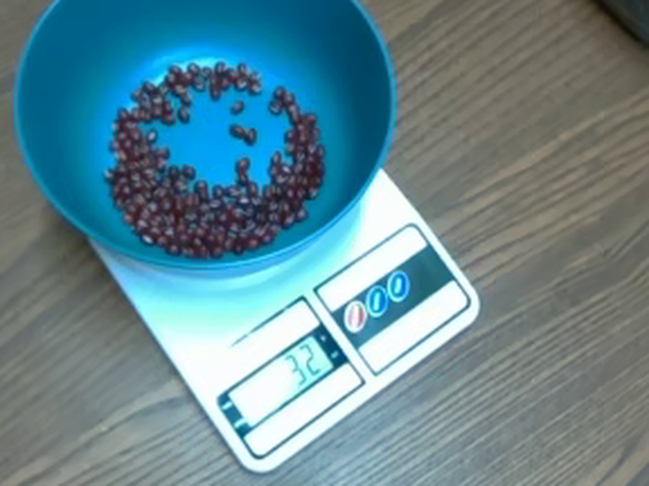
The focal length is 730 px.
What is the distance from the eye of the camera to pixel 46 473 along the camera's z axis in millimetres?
358

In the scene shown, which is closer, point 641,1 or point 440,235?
point 440,235

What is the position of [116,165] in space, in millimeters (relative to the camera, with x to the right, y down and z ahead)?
(-106, -39, 375)

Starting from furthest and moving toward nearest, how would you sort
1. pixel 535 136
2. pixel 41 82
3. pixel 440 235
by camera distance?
pixel 535 136 > pixel 440 235 > pixel 41 82

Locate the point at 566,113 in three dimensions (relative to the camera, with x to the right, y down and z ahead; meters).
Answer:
(0.149, -0.080, 0.458)

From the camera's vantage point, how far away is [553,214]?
43.2 cm

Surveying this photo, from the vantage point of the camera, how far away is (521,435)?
38.3 cm

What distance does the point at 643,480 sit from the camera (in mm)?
380

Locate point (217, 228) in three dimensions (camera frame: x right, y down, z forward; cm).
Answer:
(-5.3, -0.7, 36.4)

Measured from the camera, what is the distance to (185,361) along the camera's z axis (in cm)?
36.4

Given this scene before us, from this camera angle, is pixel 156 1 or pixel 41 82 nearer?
pixel 41 82

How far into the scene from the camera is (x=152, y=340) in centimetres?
38.6

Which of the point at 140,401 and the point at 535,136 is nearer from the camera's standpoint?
the point at 140,401

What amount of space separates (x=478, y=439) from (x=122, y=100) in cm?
25.8

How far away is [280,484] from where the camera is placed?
364 mm

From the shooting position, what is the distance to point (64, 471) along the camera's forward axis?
1.177ft

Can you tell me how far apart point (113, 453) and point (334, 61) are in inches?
8.94

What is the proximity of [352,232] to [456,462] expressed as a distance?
132 millimetres

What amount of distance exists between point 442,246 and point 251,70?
0.144 m

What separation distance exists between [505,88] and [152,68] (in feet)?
0.704

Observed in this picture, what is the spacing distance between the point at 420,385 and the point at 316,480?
0.074 m

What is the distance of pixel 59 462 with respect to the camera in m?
0.360

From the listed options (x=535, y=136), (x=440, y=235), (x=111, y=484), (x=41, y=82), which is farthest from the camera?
(x=535, y=136)
